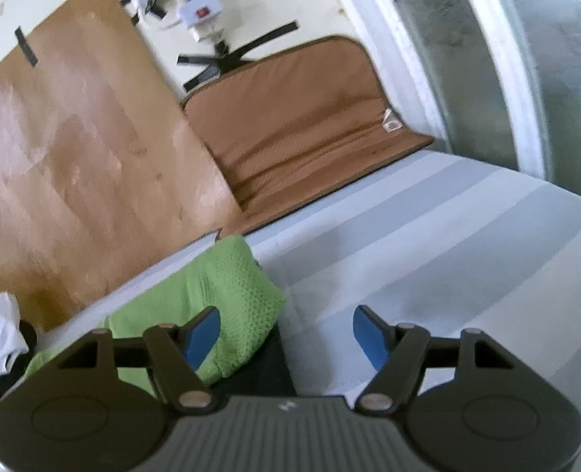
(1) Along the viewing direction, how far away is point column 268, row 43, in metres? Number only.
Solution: 0.485
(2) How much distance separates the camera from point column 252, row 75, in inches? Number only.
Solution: 18.9
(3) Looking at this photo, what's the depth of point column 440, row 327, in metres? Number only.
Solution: 0.141
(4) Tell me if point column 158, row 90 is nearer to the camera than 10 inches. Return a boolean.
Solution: False
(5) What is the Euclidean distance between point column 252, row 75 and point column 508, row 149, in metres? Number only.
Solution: 0.450
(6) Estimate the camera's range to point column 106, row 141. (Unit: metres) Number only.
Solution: 0.488
